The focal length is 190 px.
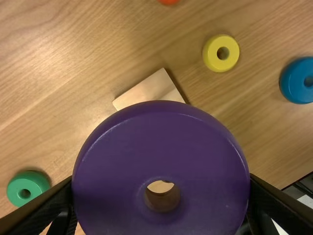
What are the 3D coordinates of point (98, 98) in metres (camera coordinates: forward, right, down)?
(0.273, -0.086, -0.026)

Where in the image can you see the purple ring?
(115, 186)

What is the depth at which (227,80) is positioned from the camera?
0.280 m

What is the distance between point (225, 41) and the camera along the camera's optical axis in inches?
9.74

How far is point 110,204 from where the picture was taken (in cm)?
7.6

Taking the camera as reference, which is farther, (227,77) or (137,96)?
(227,77)

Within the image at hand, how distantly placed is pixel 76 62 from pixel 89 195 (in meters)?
0.228

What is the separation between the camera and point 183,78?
27.5 centimetres

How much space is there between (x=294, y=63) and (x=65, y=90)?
0.326 m

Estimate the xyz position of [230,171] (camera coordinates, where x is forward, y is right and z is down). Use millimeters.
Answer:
(75, 28, 21)

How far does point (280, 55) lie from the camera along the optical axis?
0.906 feet

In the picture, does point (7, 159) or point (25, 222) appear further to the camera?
point (7, 159)

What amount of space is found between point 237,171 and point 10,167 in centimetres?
33.8

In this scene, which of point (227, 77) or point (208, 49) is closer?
point (208, 49)

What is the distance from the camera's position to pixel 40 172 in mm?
294

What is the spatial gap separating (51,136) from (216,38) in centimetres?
26.9

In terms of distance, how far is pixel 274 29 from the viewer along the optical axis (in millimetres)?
267

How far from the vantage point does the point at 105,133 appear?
7.1 centimetres
